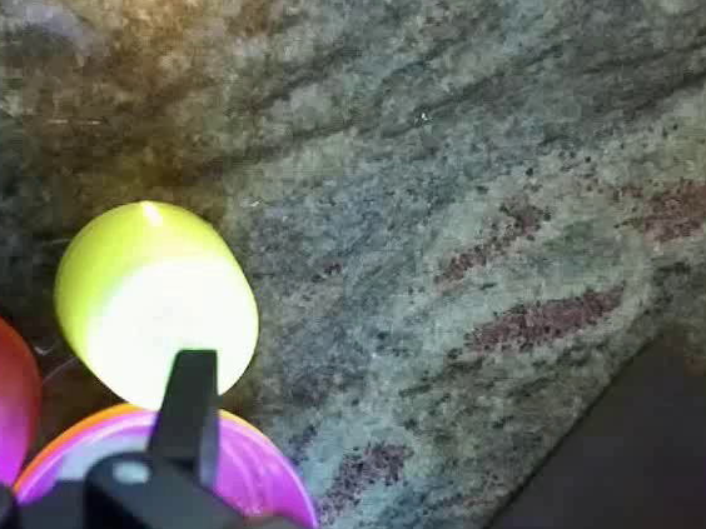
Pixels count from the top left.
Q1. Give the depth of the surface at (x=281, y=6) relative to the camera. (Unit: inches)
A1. Approx. 14.0 in.

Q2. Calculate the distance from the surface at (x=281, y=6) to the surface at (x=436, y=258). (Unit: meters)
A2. Approx. 0.124 m.

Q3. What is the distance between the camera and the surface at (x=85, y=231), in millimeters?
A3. Approx. 335 mm.

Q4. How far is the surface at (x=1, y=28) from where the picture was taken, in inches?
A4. Approx. 12.7 in.

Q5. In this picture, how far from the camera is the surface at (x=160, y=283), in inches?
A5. Approx. 11.6 in.

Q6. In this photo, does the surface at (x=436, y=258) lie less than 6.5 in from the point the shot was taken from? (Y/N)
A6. N.

